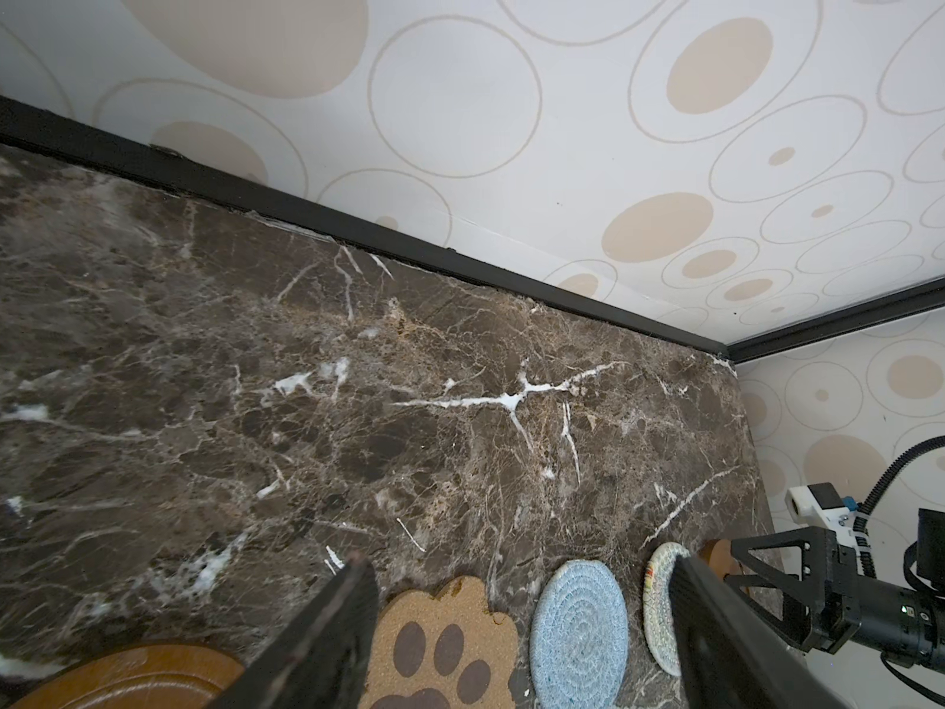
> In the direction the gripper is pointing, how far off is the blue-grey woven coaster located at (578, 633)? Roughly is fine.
122mm
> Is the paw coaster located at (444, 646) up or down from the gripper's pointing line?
down
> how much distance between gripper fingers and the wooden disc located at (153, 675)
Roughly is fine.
175mm
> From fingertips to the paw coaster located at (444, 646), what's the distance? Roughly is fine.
190mm
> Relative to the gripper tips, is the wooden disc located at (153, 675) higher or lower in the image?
lower
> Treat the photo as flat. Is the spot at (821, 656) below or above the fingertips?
below
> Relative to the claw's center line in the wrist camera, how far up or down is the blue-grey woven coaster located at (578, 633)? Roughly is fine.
down by 229mm
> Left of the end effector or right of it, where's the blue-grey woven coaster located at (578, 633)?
right
